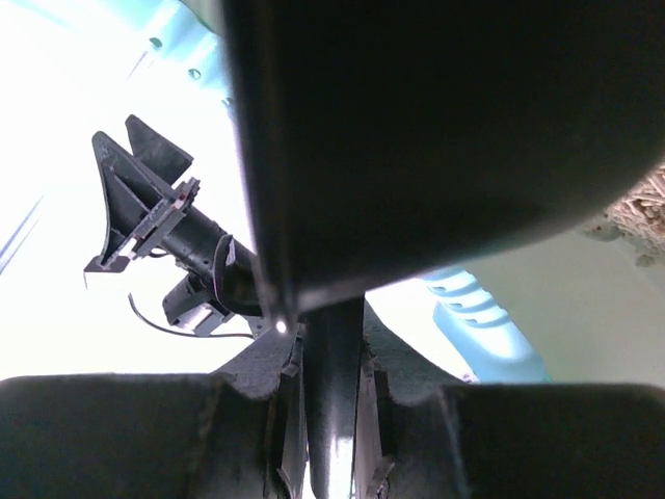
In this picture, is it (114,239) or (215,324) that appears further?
(215,324)

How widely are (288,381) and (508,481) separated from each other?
0.179 ft

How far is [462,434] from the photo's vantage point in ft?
0.107

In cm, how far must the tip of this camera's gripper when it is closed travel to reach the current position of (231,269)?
33.0

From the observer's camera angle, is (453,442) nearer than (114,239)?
Yes

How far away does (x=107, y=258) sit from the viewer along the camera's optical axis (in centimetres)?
41.0

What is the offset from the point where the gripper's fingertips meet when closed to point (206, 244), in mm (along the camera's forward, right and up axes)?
(295, -140, 22)

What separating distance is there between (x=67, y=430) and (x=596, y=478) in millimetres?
40

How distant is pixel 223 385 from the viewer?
39 millimetres

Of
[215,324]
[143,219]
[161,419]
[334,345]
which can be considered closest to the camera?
[161,419]

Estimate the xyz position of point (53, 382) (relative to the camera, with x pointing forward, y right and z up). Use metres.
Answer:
(0.034, -0.024, -0.011)

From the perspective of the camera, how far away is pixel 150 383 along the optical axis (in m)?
0.034

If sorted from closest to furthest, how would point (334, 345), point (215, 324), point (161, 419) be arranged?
point (161, 419), point (334, 345), point (215, 324)

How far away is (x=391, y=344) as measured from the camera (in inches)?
3.98

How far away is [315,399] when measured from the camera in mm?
96

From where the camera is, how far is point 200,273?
18.21 inches

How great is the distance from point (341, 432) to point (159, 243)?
374 millimetres

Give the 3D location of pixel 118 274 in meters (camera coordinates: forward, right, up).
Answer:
(0.440, -0.237, -0.028)

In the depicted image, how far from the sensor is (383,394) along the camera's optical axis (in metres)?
0.069

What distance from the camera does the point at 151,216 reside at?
0.378 metres

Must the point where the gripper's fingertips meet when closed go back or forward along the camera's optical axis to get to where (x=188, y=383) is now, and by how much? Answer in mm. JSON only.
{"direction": "back", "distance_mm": 116}

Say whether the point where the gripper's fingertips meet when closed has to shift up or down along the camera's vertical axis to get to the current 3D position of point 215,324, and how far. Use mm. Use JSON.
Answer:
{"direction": "down", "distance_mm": 76}

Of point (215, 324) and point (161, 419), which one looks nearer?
point (161, 419)

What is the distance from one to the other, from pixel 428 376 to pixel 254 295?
0.407 metres

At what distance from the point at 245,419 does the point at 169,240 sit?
41.3cm

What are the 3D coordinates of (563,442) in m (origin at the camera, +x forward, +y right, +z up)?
(0.031, 0.018, -0.015)
